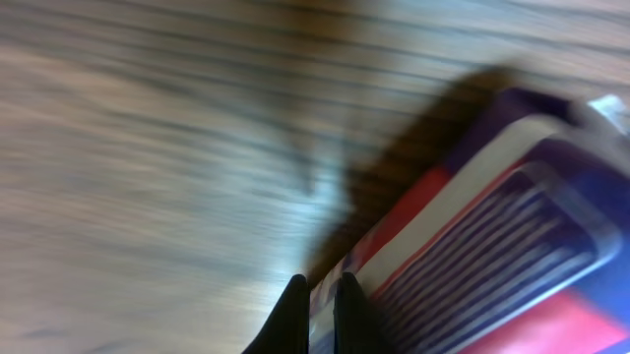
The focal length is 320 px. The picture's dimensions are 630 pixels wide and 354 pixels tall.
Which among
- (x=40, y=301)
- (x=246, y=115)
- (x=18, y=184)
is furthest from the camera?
(x=40, y=301)

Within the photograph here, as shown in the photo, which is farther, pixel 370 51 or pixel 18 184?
pixel 18 184

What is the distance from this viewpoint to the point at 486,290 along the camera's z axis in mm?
67

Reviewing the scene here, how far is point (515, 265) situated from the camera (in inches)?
2.50

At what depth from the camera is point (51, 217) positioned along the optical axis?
12.4 cm

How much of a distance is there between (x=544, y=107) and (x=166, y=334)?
0.197 meters

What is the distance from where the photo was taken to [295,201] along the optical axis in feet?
0.363

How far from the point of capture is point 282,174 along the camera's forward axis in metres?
0.105

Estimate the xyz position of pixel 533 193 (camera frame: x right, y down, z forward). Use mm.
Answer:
(43, 3, 63)

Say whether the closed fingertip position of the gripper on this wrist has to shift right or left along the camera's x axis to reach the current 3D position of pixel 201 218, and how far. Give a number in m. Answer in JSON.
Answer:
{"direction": "left", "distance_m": 0.042}

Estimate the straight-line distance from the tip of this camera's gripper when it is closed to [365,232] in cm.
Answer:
3.2

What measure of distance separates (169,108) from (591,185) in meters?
0.102

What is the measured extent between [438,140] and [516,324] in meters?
0.051

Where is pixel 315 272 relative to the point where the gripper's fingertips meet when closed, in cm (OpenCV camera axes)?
(0.1, 0.6, 3.7)

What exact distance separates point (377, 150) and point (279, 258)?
0.061 m

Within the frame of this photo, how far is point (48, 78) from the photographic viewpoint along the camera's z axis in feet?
0.296

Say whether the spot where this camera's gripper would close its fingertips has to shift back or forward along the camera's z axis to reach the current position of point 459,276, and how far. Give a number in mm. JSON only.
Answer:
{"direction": "back", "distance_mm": 25}

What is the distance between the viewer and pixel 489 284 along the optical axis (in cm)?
6.6

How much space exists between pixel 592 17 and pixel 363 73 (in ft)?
0.175

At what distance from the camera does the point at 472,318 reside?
68 millimetres

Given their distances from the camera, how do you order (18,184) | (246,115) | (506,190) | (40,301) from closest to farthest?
(506,190), (246,115), (18,184), (40,301)

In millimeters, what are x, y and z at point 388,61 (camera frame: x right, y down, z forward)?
(19, -30, 82)

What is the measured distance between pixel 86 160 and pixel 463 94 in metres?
0.120

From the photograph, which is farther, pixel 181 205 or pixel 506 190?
pixel 181 205

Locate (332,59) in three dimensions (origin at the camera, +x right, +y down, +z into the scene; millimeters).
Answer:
(4, -31, 83)

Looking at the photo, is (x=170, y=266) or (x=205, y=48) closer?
(x=205, y=48)

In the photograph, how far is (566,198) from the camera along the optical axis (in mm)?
59
